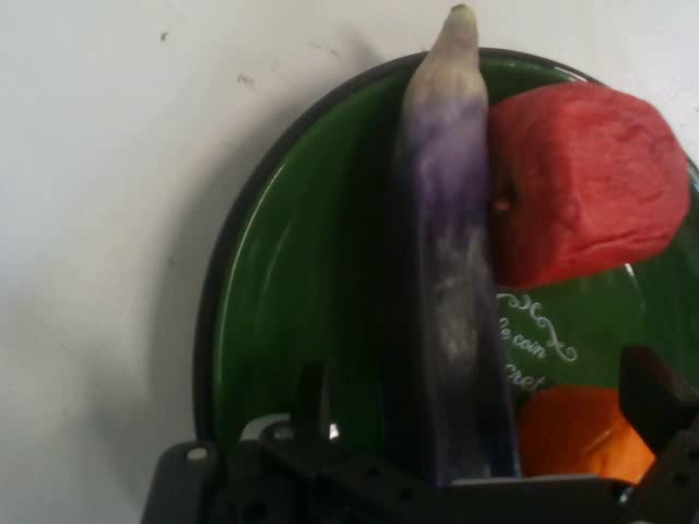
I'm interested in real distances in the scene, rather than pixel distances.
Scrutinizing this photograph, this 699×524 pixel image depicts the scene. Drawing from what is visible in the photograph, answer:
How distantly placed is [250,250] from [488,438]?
0.297 feet

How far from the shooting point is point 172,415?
0.204 m

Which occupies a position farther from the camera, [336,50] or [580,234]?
[336,50]

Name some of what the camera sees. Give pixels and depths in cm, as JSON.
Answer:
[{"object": "purple eggplant", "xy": [452, 274], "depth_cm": 20.4}, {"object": "green plate", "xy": [285, 296], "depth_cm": 21.6}]

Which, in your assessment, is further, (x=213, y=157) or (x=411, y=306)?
(x=213, y=157)

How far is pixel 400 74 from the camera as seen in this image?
0.710 ft

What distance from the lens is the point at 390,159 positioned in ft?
0.733

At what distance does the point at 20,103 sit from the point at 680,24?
0.287 metres

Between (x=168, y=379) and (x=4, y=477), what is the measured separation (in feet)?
0.167

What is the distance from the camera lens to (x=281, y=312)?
0.703 ft

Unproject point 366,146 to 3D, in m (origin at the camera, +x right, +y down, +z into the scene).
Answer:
(0.005, -0.039, 0.224)

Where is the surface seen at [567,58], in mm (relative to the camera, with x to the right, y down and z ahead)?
(93, -87, 286)

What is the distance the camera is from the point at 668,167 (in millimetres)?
217

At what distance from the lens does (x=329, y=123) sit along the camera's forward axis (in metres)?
0.211

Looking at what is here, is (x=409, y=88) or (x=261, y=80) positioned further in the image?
(x=261, y=80)

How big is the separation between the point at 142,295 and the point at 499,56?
5.76 inches

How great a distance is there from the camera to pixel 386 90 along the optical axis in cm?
21.6

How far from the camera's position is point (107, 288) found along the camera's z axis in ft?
0.668
